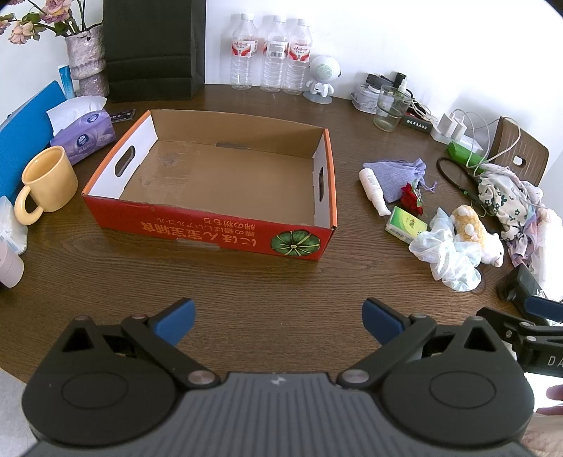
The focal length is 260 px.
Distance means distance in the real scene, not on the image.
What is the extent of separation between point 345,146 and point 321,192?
0.221m

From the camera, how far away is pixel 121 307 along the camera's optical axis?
0.890ft

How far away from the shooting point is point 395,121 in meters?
0.586

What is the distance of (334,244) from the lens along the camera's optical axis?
37.2cm

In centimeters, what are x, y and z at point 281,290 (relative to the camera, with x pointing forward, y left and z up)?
(31.8, -0.2, -6.6)

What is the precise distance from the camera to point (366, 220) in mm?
408

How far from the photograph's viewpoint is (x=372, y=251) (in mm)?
373

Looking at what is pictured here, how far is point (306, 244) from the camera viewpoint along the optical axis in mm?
319

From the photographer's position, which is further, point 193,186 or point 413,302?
point 193,186

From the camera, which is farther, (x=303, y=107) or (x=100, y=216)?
(x=303, y=107)

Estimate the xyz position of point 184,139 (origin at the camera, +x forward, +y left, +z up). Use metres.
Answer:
(0.459, 0.182, 0.188)

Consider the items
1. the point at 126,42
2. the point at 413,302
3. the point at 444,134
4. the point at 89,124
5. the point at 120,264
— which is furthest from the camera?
the point at 444,134

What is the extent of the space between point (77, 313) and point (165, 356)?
11.75 inches

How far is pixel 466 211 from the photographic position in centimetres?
39.3

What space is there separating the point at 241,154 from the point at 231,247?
203 millimetres

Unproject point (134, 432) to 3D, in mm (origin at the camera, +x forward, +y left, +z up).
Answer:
(36, 29, -40)

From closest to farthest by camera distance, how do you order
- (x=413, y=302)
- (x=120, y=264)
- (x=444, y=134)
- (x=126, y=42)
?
(x=120, y=264)
(x=413, y=302)
(x=126, y=42)
(x=444, y=134)

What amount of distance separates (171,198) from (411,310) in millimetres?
389

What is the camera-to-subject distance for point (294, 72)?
61.4 cm

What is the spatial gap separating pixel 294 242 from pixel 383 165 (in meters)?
0.279

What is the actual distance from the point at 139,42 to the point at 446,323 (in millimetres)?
843

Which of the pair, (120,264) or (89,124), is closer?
(120,264)

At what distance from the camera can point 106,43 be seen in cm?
41.9
